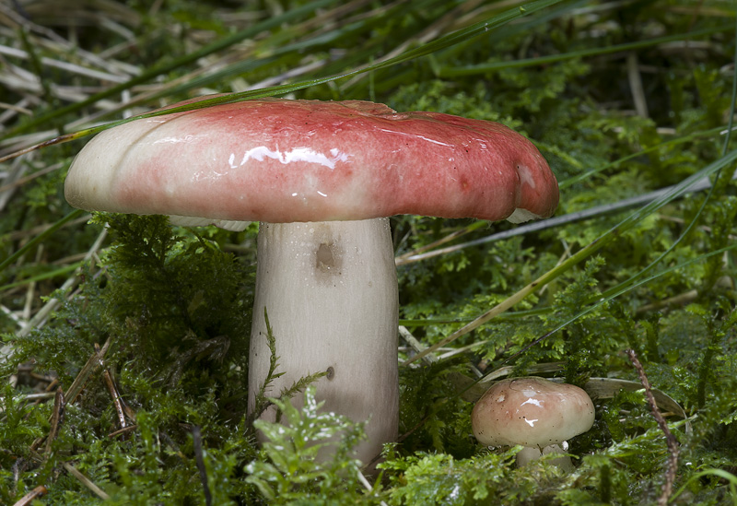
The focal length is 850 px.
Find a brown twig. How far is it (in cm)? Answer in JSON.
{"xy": [663, 427], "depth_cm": 15.3}
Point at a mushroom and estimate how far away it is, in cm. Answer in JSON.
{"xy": [316, 217], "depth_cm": 15.1}
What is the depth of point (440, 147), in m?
0.158
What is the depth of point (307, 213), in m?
0.150
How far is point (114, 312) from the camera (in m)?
0.208
